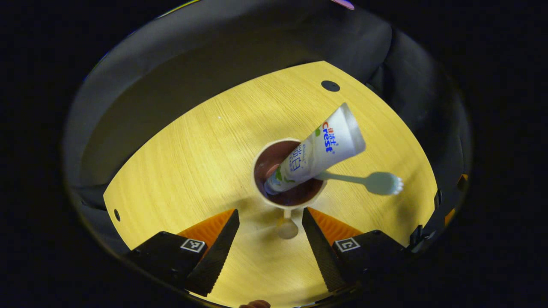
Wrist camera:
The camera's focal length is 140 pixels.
is the camera less than 40 centimetres away from point (237, 257)
Answer:
yes
